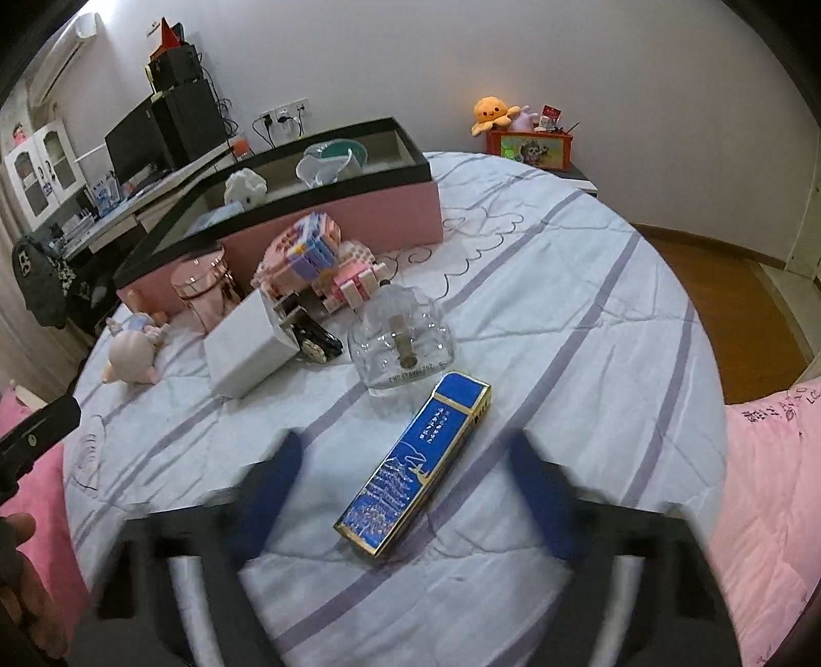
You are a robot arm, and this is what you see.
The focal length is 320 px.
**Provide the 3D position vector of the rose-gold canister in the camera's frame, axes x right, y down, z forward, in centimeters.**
(-12.4, -3.7, 16.8)

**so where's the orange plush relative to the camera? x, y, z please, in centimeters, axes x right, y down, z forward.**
(33.7, -86.6, 89.1)

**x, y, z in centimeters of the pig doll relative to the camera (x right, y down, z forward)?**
(-19.5, 0.2, 16.5)

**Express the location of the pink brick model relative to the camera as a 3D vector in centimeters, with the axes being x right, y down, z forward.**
(-4.9, -5.0, 16.1)

